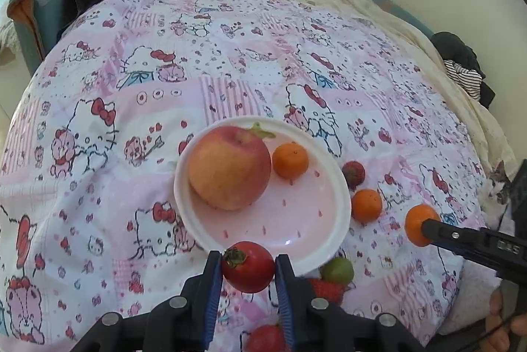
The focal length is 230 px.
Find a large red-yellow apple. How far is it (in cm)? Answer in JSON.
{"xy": [228, 165], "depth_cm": 18.7}
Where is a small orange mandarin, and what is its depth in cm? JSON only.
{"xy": [422, 212], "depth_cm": 18.3}
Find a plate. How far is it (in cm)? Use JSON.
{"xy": [300, 217], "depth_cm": 25.9}
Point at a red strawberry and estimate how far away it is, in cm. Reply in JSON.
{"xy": [331, 291], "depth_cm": 19.4}
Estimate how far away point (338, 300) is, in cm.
19.0
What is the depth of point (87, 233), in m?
0.177
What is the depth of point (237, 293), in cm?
19.1
